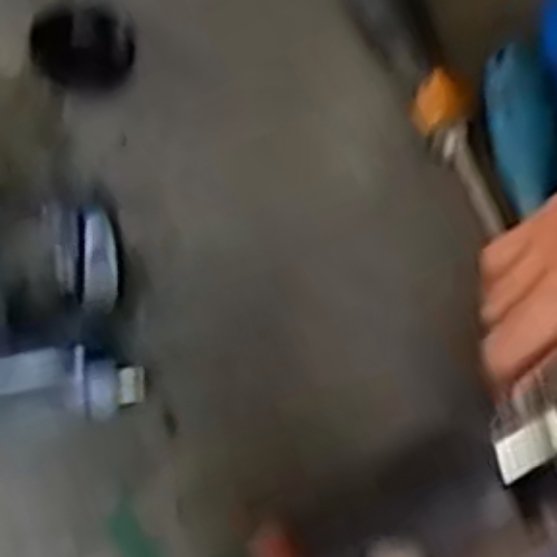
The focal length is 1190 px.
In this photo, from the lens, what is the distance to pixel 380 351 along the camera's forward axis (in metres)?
0.46

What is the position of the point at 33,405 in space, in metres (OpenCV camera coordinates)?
(-0.086, 0.045, 0.412)

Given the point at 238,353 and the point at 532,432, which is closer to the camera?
the point at 532,432

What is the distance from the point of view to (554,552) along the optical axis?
0.22 m

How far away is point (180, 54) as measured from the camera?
1.732ft

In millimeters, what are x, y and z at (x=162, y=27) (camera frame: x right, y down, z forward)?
(-52, -111, 531)

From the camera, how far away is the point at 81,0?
0.52 meters

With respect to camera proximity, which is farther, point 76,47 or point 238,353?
point 76,47

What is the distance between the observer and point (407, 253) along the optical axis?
0.48 meters

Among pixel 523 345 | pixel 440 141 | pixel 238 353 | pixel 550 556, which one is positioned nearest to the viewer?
pixel 550 556

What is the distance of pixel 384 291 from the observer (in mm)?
471

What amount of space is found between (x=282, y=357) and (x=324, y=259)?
0.146ft

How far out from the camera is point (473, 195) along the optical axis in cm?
50.1

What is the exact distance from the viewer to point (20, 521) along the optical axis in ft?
1.34

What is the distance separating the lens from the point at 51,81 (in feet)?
1.69

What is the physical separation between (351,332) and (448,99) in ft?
0.36

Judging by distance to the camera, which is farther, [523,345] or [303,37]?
[303,37]

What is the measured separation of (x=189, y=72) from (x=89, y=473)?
19.7 centimetres

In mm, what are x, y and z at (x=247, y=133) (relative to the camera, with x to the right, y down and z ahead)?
(-14, -62, 519)

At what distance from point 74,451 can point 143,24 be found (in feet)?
0.68

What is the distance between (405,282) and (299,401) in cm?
6.6

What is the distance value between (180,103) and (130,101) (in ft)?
0.07

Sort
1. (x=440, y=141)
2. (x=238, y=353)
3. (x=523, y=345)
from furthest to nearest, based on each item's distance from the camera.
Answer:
1. (x=440, y=141)
2. (x=238, y=353)
3. (x=523, y=345)
